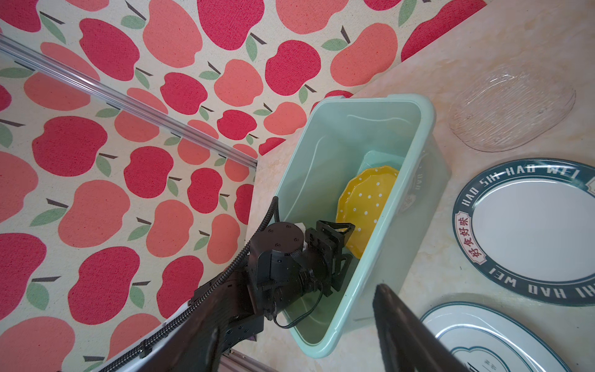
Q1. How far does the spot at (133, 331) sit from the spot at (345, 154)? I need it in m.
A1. 0.770 metres.

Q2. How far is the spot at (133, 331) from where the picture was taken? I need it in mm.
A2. 606 millimetres.

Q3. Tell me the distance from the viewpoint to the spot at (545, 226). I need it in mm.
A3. 285 millimetres.

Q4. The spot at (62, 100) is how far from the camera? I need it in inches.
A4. 25.1 inches.

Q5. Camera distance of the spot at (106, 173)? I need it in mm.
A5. 661 millimetres.

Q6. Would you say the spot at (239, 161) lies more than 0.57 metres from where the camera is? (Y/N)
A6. Y.

